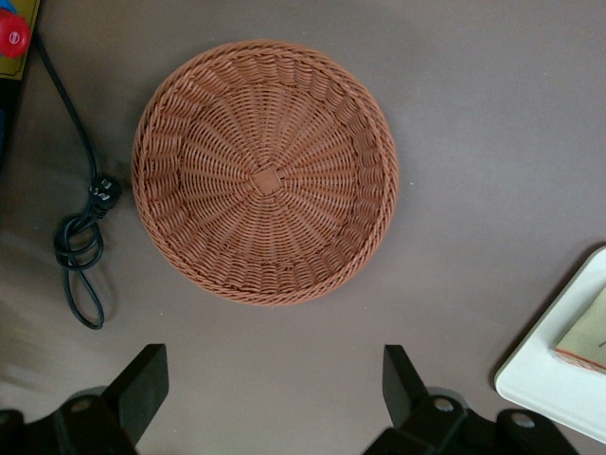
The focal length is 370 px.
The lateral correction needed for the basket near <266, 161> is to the left.
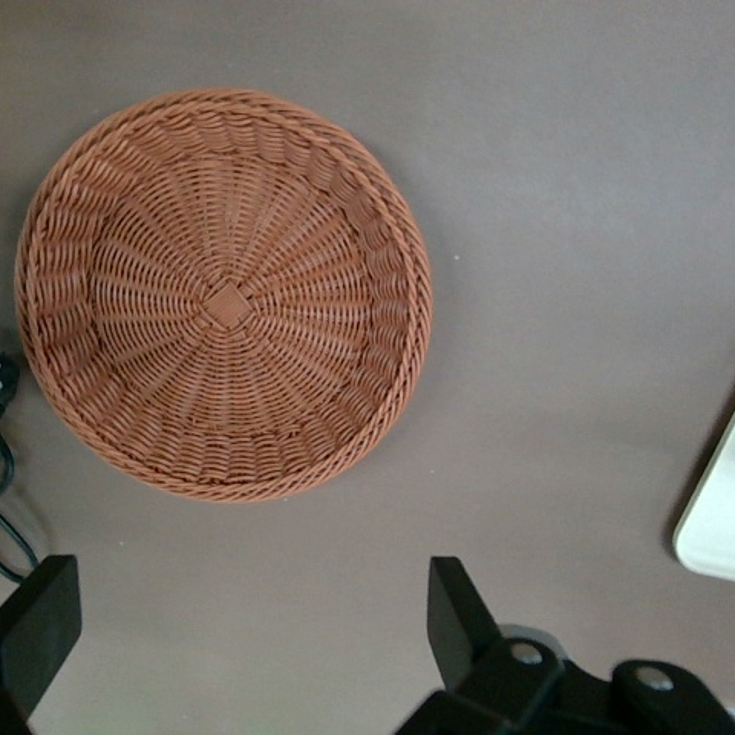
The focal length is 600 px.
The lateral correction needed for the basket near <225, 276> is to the left.
